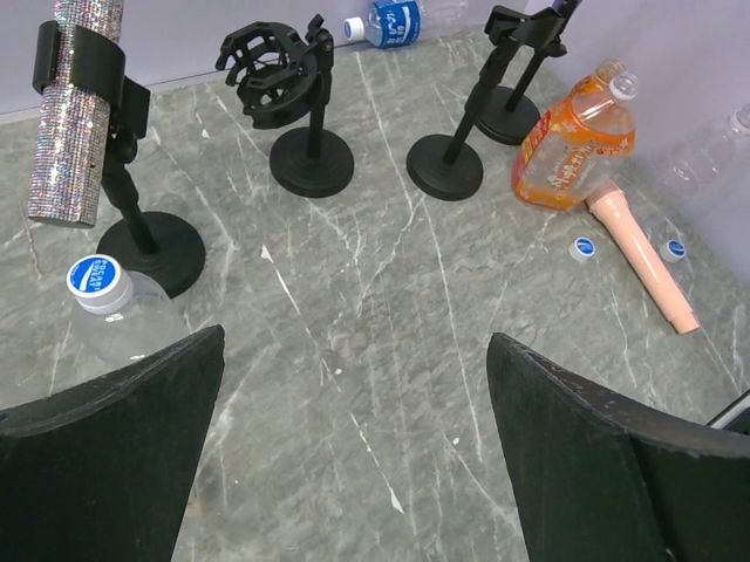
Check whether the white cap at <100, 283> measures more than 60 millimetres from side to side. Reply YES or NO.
NO
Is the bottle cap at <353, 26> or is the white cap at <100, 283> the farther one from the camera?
The bottle cap, I'd say.
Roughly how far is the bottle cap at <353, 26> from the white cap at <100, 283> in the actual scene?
I'd say 591 millimetres.
